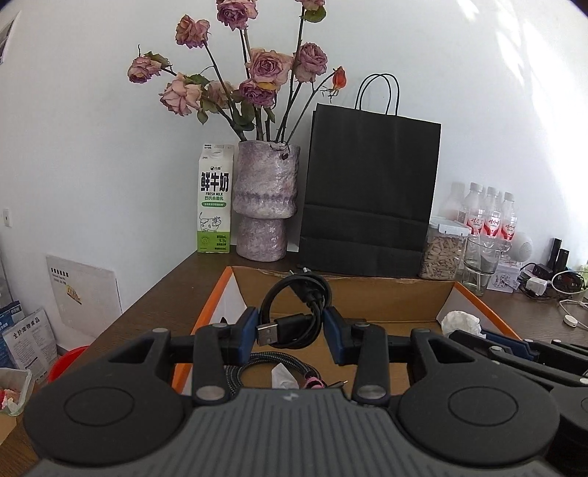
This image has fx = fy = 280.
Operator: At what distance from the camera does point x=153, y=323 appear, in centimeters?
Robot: 31.9cm.
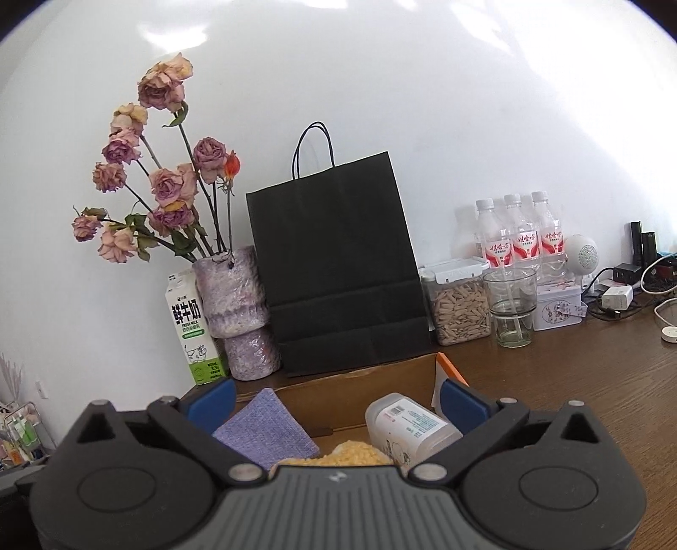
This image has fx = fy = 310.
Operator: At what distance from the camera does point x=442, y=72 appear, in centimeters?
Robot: 48.2cm.
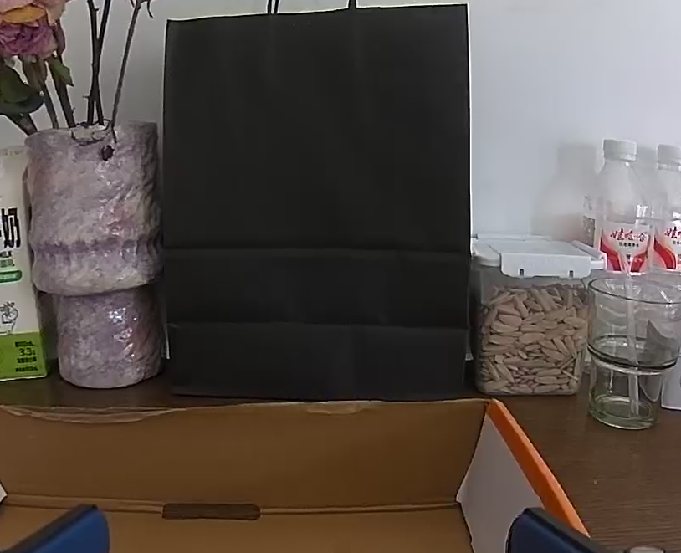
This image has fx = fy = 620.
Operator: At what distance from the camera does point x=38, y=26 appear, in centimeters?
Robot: 40.7cm.
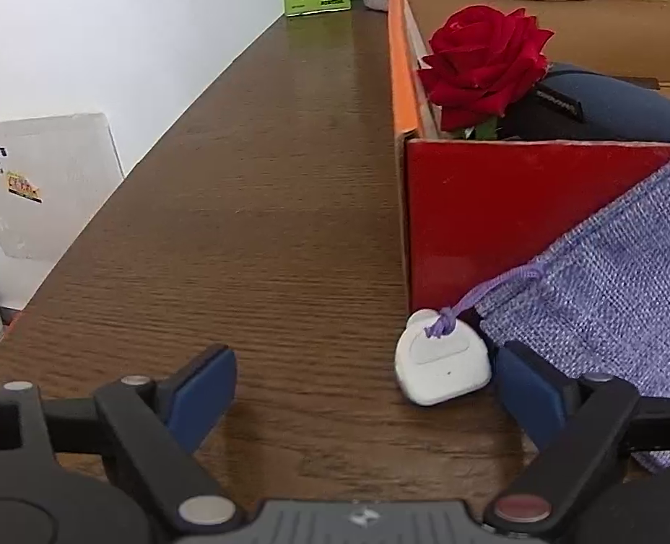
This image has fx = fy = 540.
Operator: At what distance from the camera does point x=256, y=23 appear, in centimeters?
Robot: 65.3cm.
